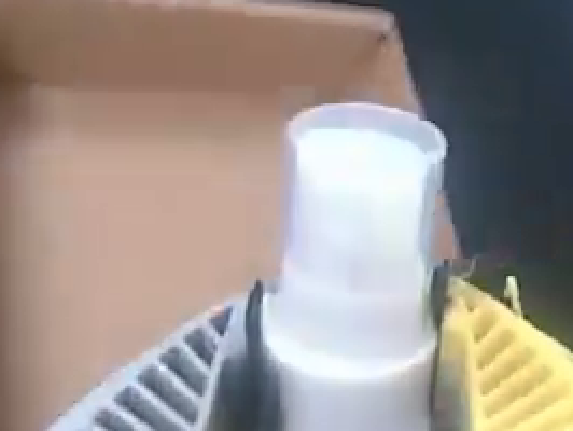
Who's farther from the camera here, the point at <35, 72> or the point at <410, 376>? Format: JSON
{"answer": "point at <35, 72>"}
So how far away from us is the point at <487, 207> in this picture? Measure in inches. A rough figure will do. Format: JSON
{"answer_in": 17}
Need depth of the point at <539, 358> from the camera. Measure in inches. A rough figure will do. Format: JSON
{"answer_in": 5}
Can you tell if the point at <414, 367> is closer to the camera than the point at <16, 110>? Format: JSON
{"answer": true}
